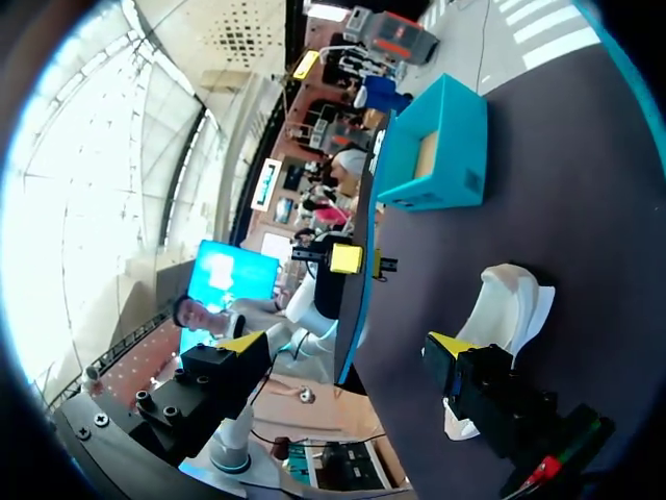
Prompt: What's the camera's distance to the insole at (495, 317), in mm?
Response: Approx. 233 mm

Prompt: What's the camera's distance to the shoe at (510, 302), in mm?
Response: Approx. 207 mm

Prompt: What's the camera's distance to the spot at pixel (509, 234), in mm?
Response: Approx. 310 mm

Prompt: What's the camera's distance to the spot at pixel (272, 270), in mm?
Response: Approx. 1508 mm

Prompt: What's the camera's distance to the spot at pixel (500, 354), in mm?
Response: Approx. 65 mm

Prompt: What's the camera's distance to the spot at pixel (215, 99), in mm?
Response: Approx. 4062 mm

